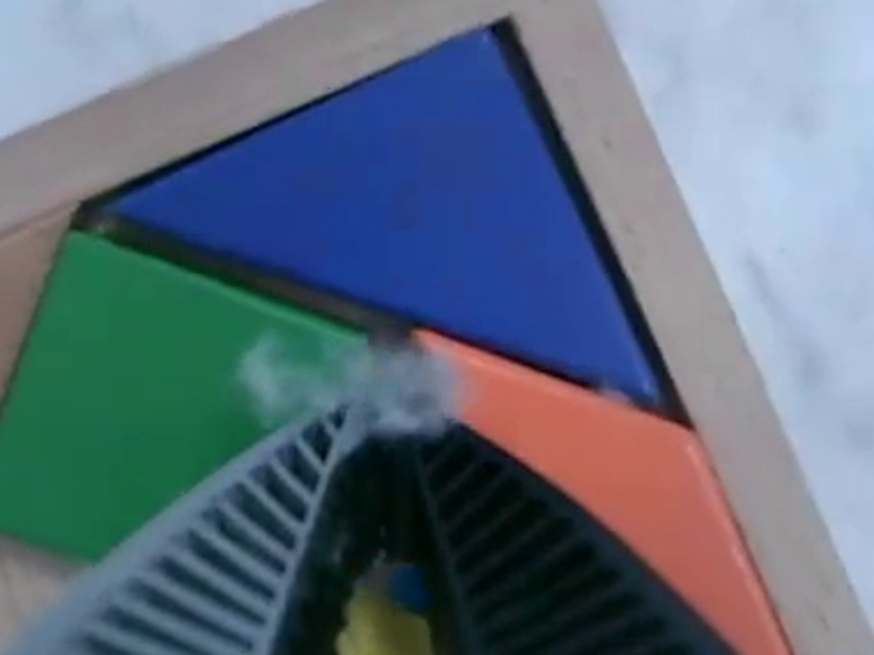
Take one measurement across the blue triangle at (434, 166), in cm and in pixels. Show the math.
Real size ~ 3.0 cm
Edge pixels: (384, 309), (481, 34)
Size in pixels = sqrt((481 - 384)**2 + (309 - 34)**2) = 292 px
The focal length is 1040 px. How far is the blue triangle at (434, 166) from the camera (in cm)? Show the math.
Depth = focal length * real size / size in pixels = 1040 * 3.0 / 292 = 10.7 cm
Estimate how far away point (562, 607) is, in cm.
9.0
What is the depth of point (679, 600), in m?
0.090
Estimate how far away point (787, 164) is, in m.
0.114
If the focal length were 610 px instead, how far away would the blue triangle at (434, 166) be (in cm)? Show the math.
Depth = focal length * real size / size in pixels = 610 * 3.0 / 292 = 6.3 cm
